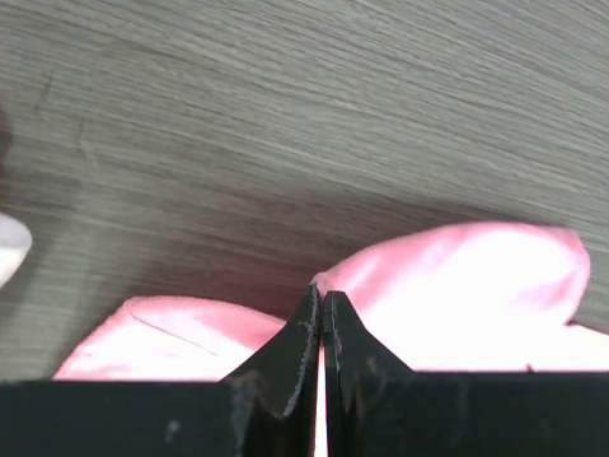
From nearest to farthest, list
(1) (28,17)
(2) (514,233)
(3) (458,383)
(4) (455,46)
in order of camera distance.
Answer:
1. (3) (458,383)
2. (1) (28,17)
3. (4) (455,46)
4. (2) (514,233)

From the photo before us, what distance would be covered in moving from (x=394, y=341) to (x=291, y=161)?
3.89 inches

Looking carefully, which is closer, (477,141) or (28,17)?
(28,17)

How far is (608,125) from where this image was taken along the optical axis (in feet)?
0.832

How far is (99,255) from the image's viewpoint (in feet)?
0.648

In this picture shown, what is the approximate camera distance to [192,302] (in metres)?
0.206

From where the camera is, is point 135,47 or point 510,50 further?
point 510,50

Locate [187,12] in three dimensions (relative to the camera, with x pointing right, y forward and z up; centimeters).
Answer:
(-4.3, 18.6, 7.9)

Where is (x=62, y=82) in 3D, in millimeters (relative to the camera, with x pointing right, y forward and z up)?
(-84, 180, 51)

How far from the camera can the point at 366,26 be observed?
0.675 ft

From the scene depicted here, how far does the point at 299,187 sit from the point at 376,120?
45 mm

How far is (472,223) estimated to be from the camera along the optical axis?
0.243 m

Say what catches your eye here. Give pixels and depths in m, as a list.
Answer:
- light pink t-shirt (476, 298): 0.242 m

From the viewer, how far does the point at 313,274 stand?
225 mm

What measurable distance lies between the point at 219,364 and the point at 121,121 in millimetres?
103

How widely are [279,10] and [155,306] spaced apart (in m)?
0.125

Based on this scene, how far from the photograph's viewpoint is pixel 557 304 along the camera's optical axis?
259 mm

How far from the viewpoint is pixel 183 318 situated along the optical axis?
202 mm
